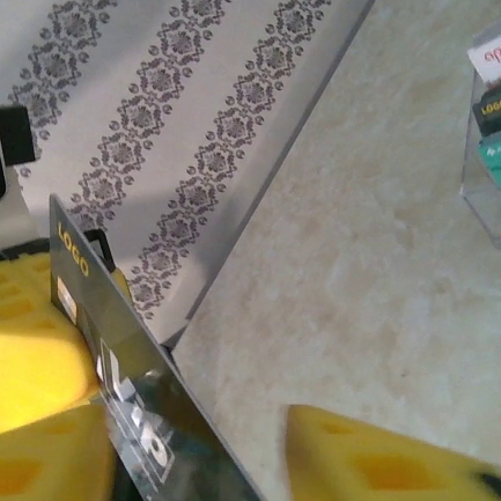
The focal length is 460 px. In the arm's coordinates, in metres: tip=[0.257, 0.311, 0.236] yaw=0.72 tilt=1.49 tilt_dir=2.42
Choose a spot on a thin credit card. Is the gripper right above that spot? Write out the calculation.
Thin credit card: at (188, 477)
Spot straight below the gripper: (197, 427)
Gap right in the image ≈ 0.000 m
Gap up in the image ≈ -0.012 m
Image right, in the arm's axes = (cos(yaw), sin(yaw)) = (cos(0.72), sin(0.72)) = (0.752, 0.659)
Image up, in the arm's axes = (-sin(yaw), cos(yaw)) = (-0.659, 0.752)
Move = gap right · image right + gap up · image up = 0.000 · (0.752, 0.659) + (-0.012) · (-0.659, 0.752) = (0.008, -0.009) m
New position = tip + move = (0.257, 0.311) + (0.008, -0.009) = (0.265, 0.302) m
Distance to move = √(0.008² + (-0.009)²) = 0.012 m
Lined up (within 0.02 m)? 0.012 < 0.02, so yes
